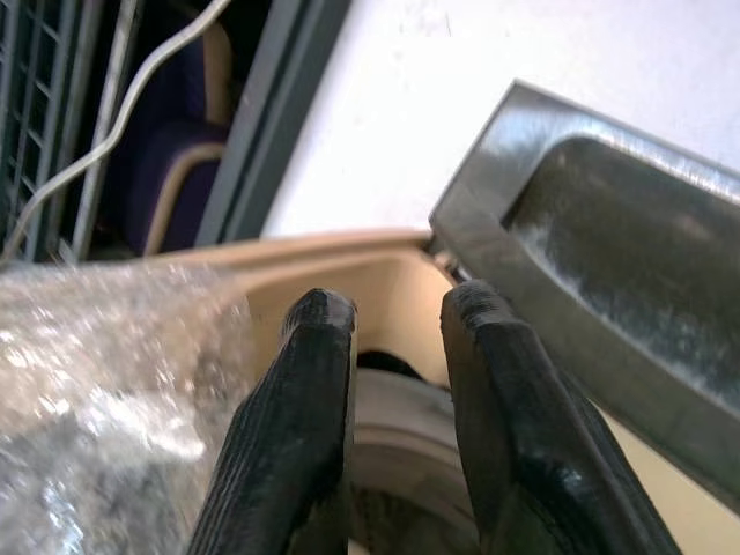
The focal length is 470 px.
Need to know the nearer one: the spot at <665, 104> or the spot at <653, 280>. The spot at <653, 280>
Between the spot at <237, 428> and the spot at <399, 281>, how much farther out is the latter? About 329 mm
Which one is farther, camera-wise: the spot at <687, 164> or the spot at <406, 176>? The spot at <406, 176>
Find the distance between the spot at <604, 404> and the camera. About 324 mm
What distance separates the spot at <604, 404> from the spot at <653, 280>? About 94 mm
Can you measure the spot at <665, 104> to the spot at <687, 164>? About 145 mm
